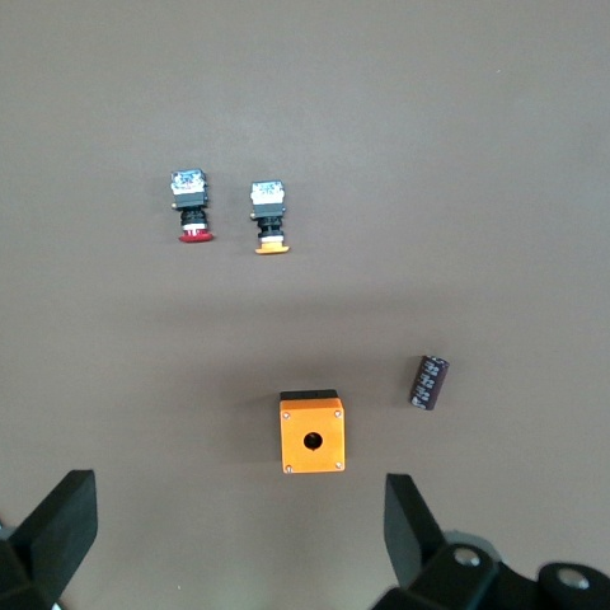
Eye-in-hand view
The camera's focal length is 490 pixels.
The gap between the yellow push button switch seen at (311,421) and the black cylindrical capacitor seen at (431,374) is 3.6 inches.
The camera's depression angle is 79 deg.
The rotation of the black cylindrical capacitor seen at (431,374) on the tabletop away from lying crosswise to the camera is 74 deg.
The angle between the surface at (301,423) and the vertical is 86 deg.
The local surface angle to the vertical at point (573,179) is 90 deg.
